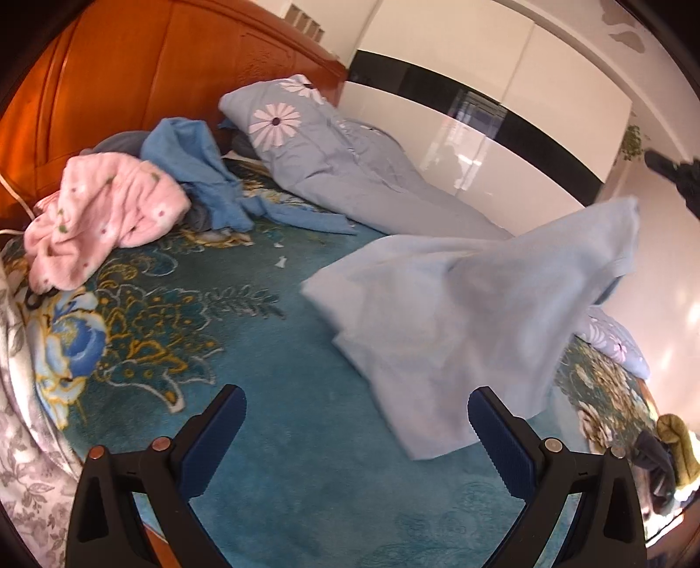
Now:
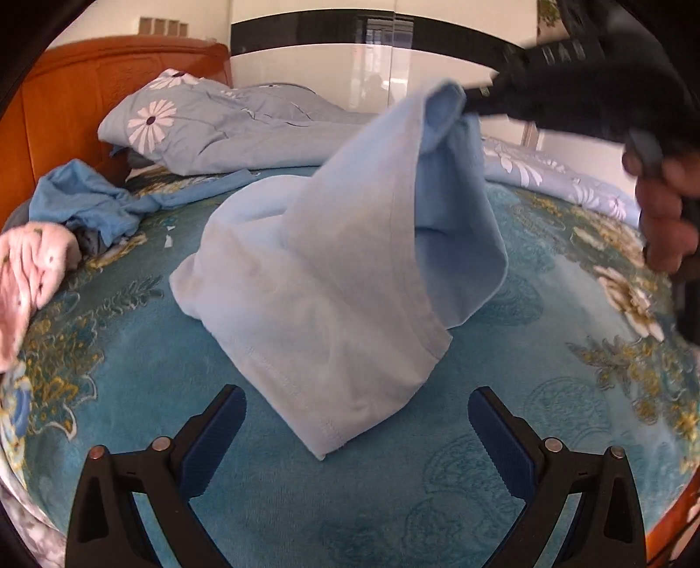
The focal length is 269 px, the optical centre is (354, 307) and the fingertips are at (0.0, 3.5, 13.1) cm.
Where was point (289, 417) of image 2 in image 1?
[405, 434]
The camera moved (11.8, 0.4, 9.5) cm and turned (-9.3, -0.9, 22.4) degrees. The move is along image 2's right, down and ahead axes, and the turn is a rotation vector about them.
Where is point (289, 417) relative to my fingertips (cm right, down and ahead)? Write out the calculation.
In image 1: (405, 434)
Lens distortion: too large to triangulate
Estimated depth ≈ 14.5 cm
Right of the camera ≈ -3.8 cm
Down from the camera ≈ 6.4 cm
Offset = (right, down, depth) - fingertips = (-3.8, 6.4, 14.5) - (0.0, 3.5, 13.1) = (-3.8, 2.9, 1.4) cm
If I closed now, would that point be between the fingertips? no
